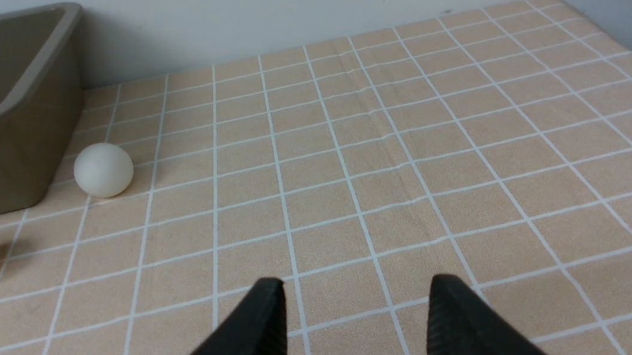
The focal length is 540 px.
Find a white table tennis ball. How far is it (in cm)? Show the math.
Position in the image: (104, 162)
Edges: (103, 143), (103, 197)
Span in pixels = 197 − 143 = 54 px
Real span ≈ 3.9 cm
Distance = focal length × real span ÷ span in pixels = 540 × 3.9 ÷ 54 = 39.0 cm
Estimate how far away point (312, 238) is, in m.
0.34
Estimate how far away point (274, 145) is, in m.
0.43
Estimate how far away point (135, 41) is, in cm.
55.2
